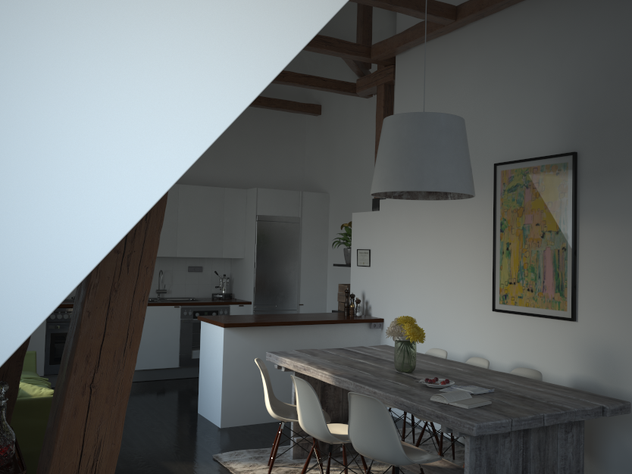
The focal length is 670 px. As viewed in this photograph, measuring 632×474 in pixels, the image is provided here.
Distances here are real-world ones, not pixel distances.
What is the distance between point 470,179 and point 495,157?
120cm

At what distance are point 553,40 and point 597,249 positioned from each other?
159cm

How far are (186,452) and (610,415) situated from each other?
314 centimetres

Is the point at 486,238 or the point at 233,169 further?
the point at 233,169

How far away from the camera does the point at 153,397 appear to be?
279 inches

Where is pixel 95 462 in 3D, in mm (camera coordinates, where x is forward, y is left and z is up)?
(1640, 528, -540)

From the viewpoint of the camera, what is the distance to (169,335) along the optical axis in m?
8.05

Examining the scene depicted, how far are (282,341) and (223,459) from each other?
1430mm

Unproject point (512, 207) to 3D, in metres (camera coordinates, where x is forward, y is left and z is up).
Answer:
(5.14, -1.52, 0.23)

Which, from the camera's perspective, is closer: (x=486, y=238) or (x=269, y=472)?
(x=269, y=472)

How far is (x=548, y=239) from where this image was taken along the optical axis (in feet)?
15.8

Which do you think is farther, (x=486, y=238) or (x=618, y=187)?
(x=486, y=238)

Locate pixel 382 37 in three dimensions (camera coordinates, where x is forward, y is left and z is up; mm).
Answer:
(8069, -802, 2416)

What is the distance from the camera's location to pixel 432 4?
17.5 feet

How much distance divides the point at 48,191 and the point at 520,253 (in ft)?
14.6

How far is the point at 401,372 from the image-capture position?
4.41 m

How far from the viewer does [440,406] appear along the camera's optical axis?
345 centimetres

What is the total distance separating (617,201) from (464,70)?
77.5 inches

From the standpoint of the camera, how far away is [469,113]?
18.6 ft

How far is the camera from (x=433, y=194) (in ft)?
15.6

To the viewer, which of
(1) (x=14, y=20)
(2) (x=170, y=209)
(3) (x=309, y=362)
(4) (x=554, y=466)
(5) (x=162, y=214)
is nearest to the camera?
(1) (x=14, y=20)

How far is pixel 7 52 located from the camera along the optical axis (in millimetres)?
1060

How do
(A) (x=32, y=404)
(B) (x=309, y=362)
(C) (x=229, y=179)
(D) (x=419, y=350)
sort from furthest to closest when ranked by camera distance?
(C) (x=229, y=179)
(D) (x=419, y=350)
(B) (x=309, y=362)
(A) (x=32, y=404)
